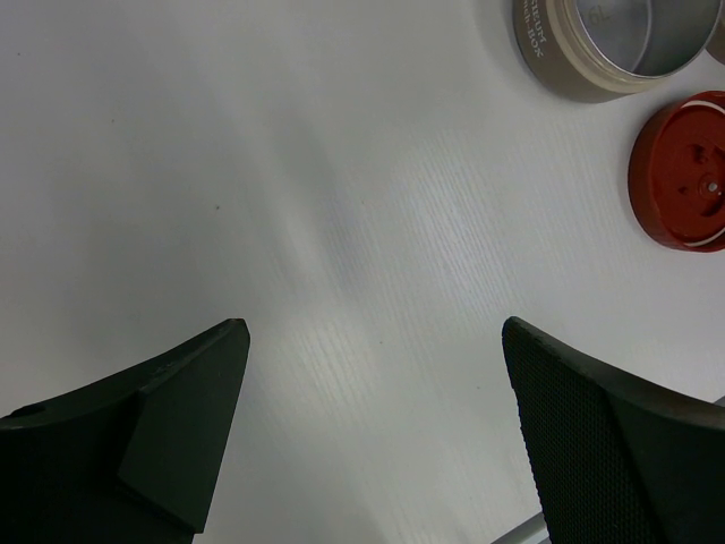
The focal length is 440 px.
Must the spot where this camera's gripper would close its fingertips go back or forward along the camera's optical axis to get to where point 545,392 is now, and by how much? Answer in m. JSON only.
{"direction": "back", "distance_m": 0.037}

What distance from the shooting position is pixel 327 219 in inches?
10.65

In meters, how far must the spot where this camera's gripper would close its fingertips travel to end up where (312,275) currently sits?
0.129

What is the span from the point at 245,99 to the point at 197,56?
0.109 feet

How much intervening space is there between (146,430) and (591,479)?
0.291 feet

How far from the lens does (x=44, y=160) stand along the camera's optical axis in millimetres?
230

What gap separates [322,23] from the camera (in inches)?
10.15

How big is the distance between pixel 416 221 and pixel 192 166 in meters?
0.138

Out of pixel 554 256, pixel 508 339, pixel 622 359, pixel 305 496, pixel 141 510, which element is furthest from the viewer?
pixel 622 359

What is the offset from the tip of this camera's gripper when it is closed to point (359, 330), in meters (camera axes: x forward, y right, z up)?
(0.134, -0.006, -0.018)

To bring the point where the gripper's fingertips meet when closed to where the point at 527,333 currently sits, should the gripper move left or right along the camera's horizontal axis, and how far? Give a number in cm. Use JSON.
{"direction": "right", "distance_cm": 4.5}

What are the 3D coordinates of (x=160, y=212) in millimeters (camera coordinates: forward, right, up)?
(246, -116, 34)

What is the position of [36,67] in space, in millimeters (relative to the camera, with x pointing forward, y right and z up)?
(225, -170, 105)

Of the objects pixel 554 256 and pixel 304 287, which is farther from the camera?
pixel 554 256

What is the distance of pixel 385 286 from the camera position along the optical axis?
285 millimetres

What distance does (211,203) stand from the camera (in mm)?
253

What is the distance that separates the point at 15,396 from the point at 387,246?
225mm

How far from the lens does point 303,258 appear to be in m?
0.269

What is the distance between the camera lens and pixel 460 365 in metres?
0.304

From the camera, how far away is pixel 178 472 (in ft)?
0.326

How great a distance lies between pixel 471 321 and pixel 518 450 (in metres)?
0.108

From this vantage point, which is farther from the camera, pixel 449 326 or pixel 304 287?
pixel 449 326

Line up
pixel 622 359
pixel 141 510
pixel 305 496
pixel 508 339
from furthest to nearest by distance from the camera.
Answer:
pixel 622 359 > pixel 305 496 > pixel 508 339 > pixel 141 510

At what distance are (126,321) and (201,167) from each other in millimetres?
97

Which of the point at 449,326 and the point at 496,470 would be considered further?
the point at 496,470

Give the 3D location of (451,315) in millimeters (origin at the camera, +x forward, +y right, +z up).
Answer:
(299, 56, -29)

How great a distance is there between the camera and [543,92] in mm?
299
